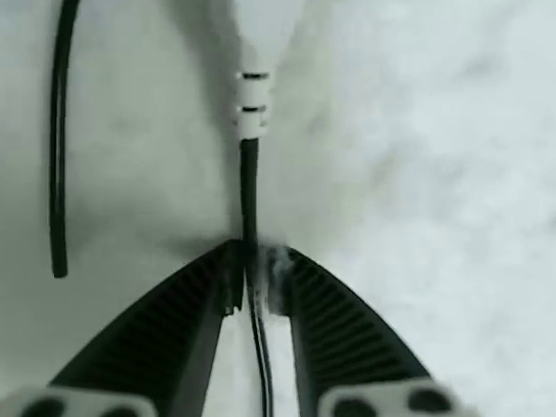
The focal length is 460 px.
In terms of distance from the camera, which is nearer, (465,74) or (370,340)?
(370,340)

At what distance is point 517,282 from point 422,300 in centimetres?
2.7

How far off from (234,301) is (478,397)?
8.5 cm

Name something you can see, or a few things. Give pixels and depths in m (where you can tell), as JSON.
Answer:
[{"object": "black cord", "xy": [249, 184]}, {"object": "ribbed strain relief", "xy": [251, 107], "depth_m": 0.118}]

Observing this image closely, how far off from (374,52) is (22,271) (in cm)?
11.5

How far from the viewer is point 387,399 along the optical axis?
80mm

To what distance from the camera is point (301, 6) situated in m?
0.11

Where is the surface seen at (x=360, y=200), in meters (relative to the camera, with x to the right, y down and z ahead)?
(0.023, -0.002, 0.130)

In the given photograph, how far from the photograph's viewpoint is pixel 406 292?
5.50 inches

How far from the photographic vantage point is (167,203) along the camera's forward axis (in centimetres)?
12.8

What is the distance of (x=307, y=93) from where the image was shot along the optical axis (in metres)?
0.12

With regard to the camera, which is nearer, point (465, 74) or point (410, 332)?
point (465, 74)

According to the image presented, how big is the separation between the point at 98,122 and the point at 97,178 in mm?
15

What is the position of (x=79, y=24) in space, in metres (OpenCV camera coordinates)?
(-0.049, -0.046, 0.112)

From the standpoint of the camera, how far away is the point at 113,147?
0.12 metres

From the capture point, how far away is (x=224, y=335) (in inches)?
5.61

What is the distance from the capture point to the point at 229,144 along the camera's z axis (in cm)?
12.4

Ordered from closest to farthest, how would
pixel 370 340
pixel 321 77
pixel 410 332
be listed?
pixel 370 340
pixel 321 77
pixel 410 332
